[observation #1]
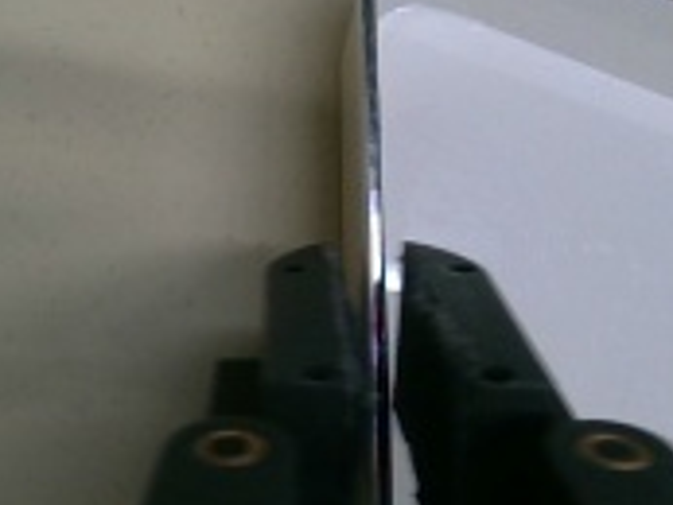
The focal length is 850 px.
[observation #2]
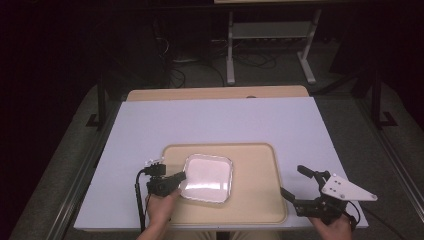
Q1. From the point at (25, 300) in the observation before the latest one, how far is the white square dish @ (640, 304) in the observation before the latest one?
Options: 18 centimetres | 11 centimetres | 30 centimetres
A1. 11 centimetres

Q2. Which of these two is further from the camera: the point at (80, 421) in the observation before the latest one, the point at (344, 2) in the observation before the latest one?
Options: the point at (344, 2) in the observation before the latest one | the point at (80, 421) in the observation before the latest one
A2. the point at (344, 2) in the observation before the latest one

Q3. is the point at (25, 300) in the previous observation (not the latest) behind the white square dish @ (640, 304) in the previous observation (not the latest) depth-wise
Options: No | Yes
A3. No

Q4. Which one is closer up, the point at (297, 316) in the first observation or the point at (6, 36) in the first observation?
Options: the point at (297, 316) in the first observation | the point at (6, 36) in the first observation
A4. the point at (297, 316) in the first observation

